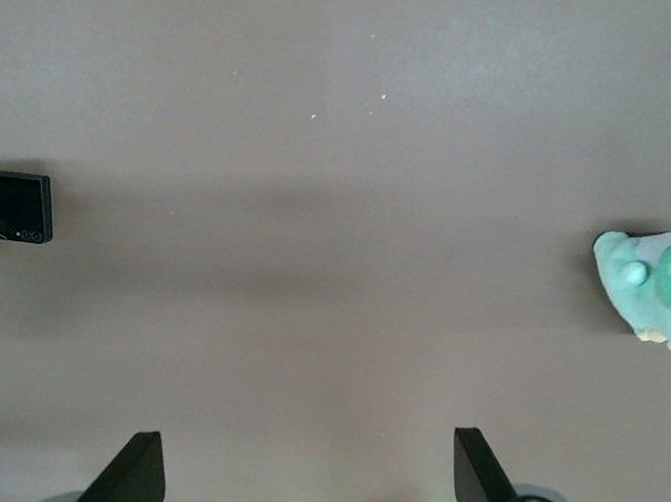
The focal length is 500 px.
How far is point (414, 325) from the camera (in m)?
0.616
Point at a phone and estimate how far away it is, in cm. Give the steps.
Position in the image: (19, 198)
Edges: (18, 173), (18, 240)
Span in the image = 240 - 173 = 67 px
Real span ≈ 8.4 cm
Distance from the camera = focal length * real span / span in the image = 500 * 8.4 / 67 = 62.7 cm
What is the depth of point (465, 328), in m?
0.612
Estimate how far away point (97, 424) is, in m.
0.699
